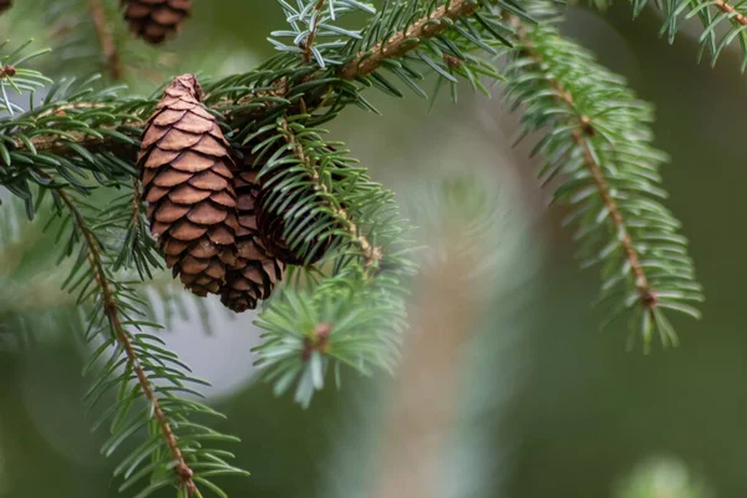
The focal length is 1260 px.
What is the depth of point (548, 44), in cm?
31.6
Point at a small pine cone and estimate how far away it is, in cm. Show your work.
Pixel: (188, 187)
Edges: (173, 80), (206, 294)
Span in the image = sqrt((206 - 173)^2 + (294 - 80)^2) = 217 px
True span ≈ 4.5 cm
Depth = focal length * true span / span in the image = 1260 * 4.5 / 217 = 26.1 cm
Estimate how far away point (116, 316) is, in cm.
28.5
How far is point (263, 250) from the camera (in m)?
0.271
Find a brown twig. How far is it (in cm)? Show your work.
Pixel: (127, 342)
Edges: (40, 171), (192, 494)
Span in the image = sqrt((192 - 40)^2 + (494 - 171)^2) = 357 px
True span ≈ 8.0 cm
Depth = focal length * true span / span in the image = 1260 * 8.0 / 357 = 28.2 cm
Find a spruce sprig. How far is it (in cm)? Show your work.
Pixel: (604, 177)
Edges: (534, 25), (676, 341)
Span in the image = sqrt((676 - 534)^2 + (341 - 25)^2) = 346 px
True span ≈ 8.5 cm
Depth = focal length * true span / span in the image = 1260 * 8.5 / 346 = 31.0 cm
